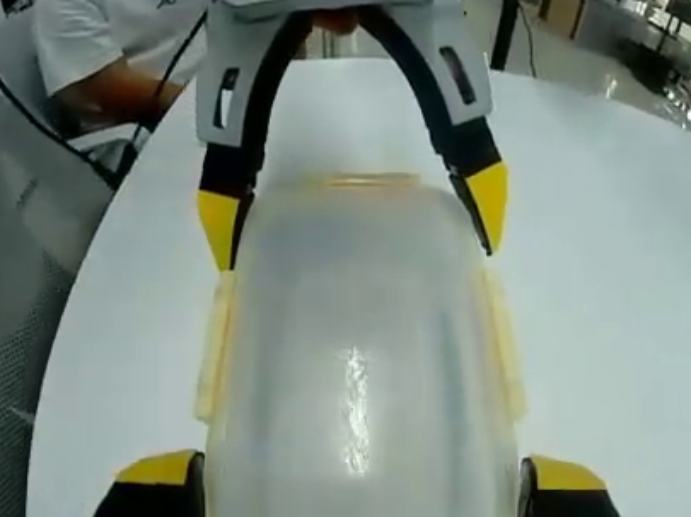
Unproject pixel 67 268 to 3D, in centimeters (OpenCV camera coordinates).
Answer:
(-24.9, 0.4, 25.2)

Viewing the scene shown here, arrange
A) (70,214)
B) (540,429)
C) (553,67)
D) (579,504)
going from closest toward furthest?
(579,504)
(540,429)
(70,214)
(553,67)

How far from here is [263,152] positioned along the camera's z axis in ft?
0.543

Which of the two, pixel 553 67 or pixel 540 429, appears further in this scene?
pixel 553 67

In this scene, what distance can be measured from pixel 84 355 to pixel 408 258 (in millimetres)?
226

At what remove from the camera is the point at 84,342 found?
0.203 meters

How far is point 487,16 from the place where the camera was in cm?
288.4

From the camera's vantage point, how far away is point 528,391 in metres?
0.184

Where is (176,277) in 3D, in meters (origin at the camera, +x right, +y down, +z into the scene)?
(-0.120, 0.012, 0.236)

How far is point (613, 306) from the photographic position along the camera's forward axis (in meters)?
0.218

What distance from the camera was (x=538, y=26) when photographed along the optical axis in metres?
3.543

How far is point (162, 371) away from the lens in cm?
19.4

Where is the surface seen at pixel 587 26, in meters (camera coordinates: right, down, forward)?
(3.021, -3.052, 3.090)

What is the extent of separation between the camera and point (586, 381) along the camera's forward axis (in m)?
0.184

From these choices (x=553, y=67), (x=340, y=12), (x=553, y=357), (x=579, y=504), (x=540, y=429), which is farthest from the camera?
(x=553, y=67)

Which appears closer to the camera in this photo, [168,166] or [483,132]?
[483,132]

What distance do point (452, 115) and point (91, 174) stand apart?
13.32 inches

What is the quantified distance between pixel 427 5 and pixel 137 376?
0.252 m

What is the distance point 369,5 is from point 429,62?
35 mm

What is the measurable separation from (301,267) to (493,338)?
0.338 feet

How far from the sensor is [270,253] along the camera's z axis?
188 mm

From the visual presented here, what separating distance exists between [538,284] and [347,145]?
205 millimetres

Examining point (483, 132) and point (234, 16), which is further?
point (483, 132)
